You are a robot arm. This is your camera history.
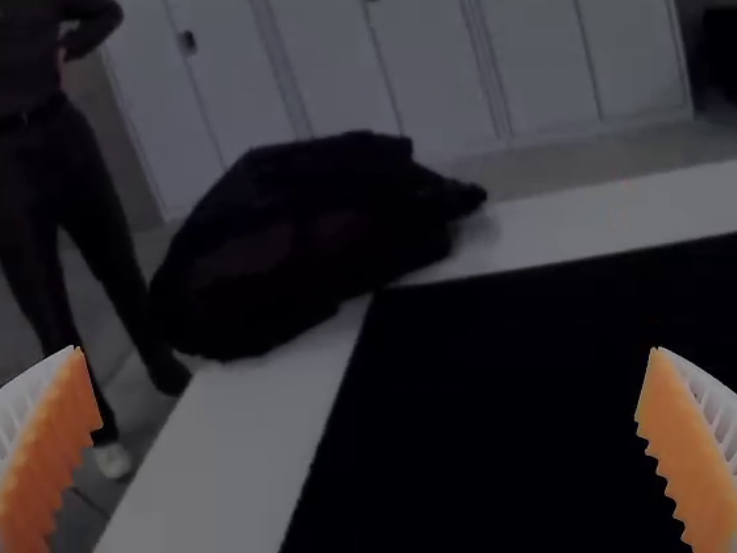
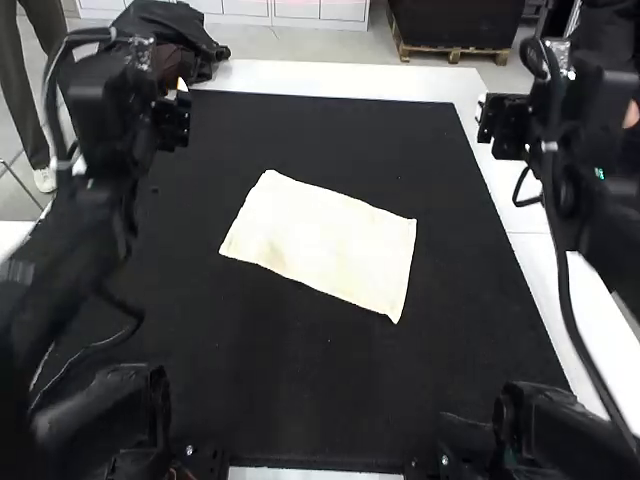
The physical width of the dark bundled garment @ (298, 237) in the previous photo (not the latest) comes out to 40.4 cm.
